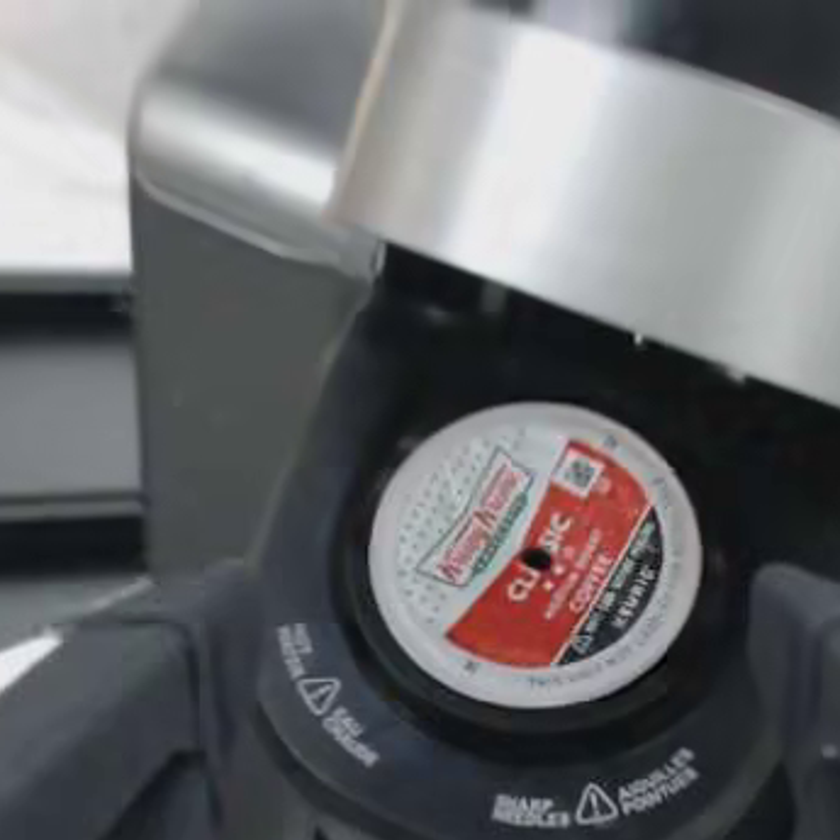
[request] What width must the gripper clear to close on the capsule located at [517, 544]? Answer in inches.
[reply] 2.0 inches.
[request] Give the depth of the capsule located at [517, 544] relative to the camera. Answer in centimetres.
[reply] 23.6 centimetres.
